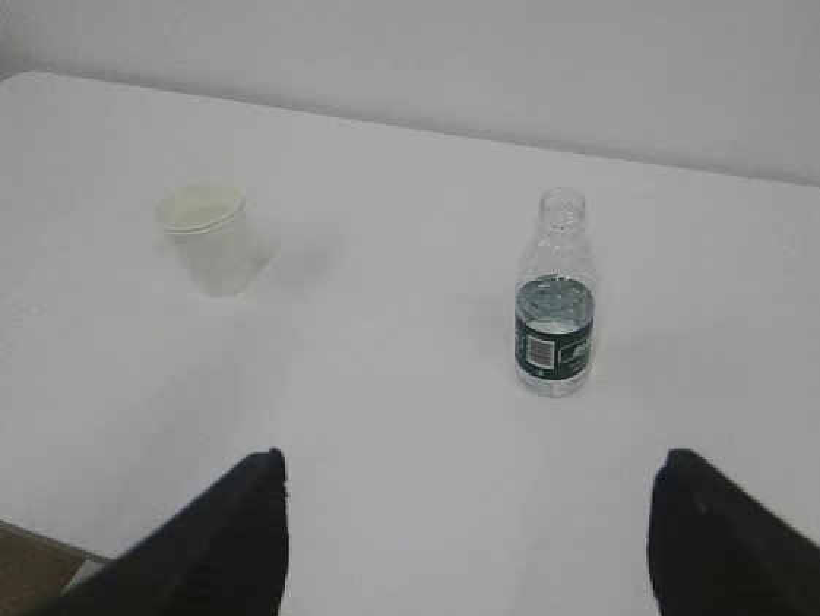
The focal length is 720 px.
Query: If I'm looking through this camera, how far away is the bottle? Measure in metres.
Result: 0.497 m
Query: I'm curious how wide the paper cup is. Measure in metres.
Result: 0.068 m
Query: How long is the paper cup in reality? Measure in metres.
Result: 0.101 m
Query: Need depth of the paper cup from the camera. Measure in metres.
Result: 0.613 m
